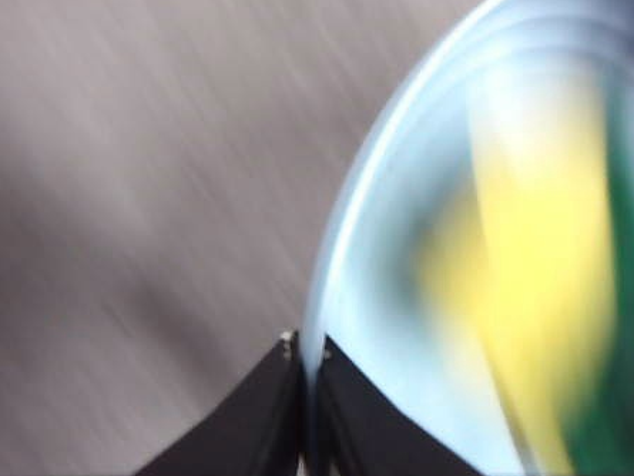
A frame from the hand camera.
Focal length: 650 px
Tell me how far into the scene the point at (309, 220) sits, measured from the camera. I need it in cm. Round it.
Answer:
36 cm
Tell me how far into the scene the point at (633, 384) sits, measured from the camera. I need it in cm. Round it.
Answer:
18 cm
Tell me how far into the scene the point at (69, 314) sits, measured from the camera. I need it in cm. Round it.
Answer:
30 cm
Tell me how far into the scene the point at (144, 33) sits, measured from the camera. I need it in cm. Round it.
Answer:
38 cm
